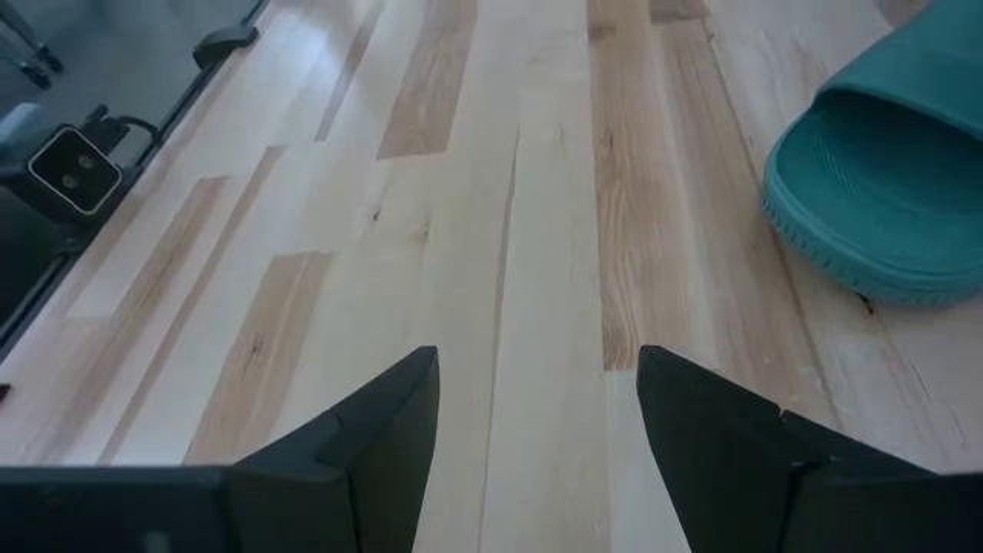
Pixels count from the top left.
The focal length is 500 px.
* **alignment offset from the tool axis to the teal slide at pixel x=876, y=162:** 151mm right, 29mm up
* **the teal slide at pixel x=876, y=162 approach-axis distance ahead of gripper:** 117mm
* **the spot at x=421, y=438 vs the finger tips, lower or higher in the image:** lower
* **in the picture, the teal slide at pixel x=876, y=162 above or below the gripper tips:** above
